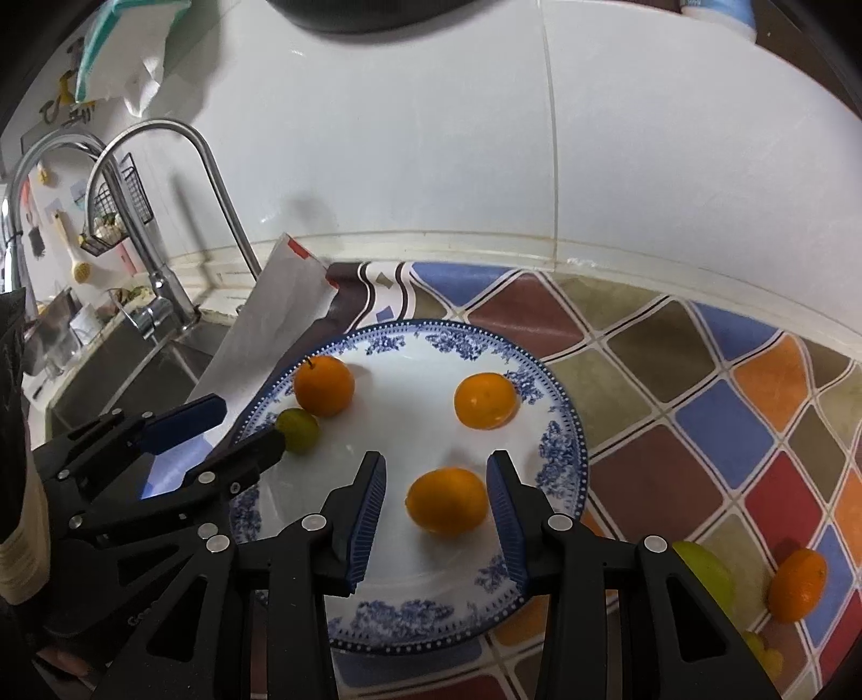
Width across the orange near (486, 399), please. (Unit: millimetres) 36 millimetres.
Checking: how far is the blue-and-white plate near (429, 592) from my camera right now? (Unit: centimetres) 12.5 centimetres.
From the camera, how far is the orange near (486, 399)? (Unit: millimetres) 177 millimetres.
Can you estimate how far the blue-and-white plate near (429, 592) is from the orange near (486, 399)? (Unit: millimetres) 103 millimetres.
